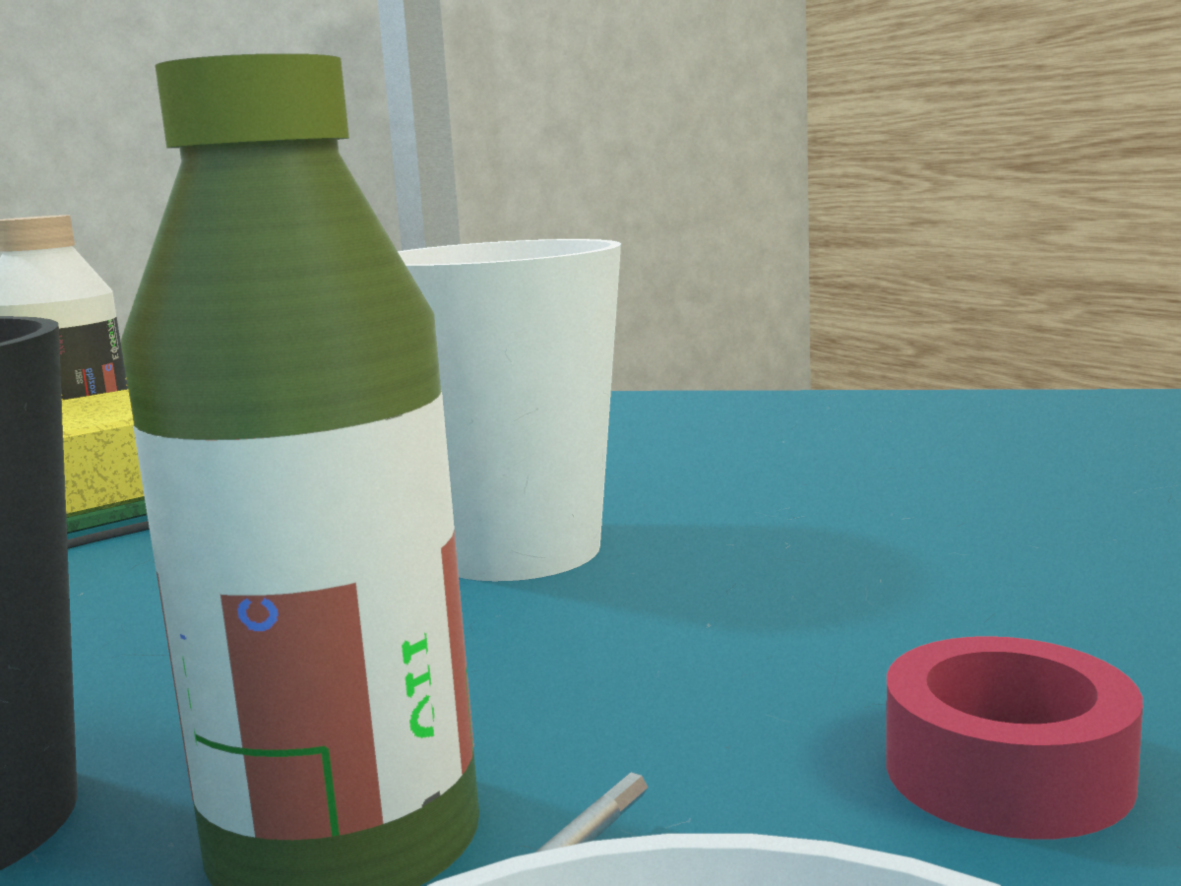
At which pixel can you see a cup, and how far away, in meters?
(524, 397), 0.337 meters

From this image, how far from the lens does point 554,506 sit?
352 millimetres

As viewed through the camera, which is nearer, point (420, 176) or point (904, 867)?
point (904, 867)

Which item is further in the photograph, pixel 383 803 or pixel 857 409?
pixel 857 409

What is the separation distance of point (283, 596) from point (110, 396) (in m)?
0.341

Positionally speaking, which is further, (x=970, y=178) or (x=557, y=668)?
(x=970, y=178)

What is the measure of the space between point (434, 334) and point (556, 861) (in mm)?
99

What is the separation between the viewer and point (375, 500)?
0.191m

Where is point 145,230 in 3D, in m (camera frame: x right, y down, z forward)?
(-0.976, -0.465, 2.543)

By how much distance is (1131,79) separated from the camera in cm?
246.2

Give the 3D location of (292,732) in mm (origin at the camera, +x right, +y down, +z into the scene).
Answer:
(-50, 49, 194)

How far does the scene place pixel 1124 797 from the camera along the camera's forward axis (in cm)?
21.6

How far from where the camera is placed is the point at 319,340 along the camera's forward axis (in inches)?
7.13

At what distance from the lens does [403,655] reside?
0.199 meters

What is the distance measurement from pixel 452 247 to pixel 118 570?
0.155m

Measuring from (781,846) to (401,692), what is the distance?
0.270ft

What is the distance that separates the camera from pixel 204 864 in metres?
0.216

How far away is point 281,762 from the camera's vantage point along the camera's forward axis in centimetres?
19.5
